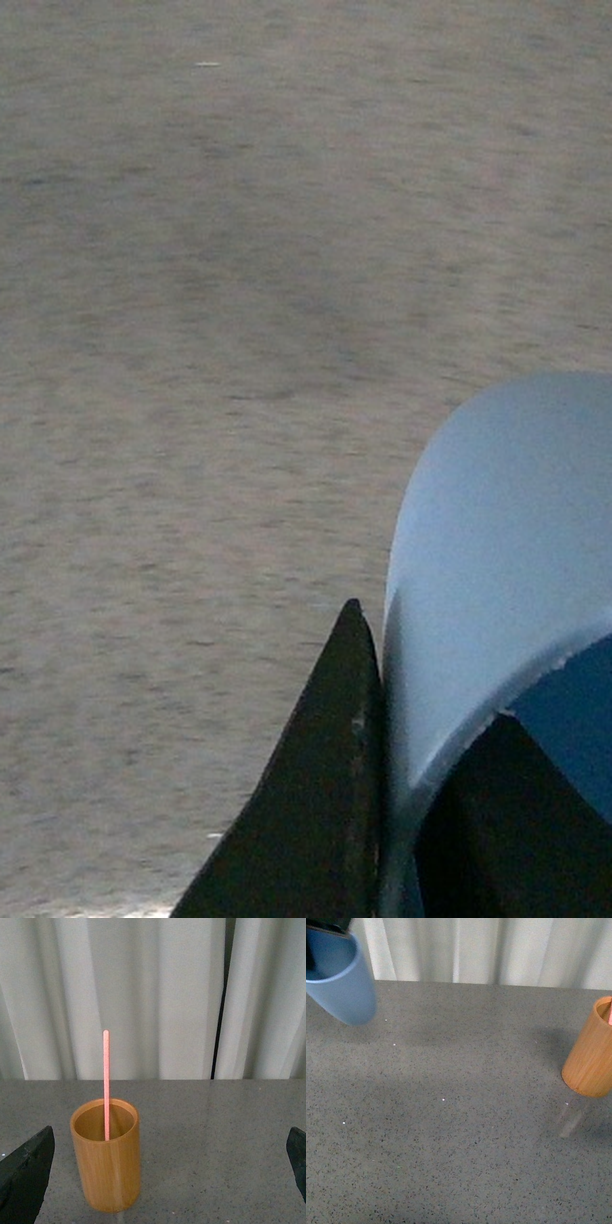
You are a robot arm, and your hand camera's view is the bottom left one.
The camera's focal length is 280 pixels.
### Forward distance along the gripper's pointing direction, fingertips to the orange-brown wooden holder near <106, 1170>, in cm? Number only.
14.6

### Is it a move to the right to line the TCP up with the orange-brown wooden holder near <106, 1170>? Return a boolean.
False

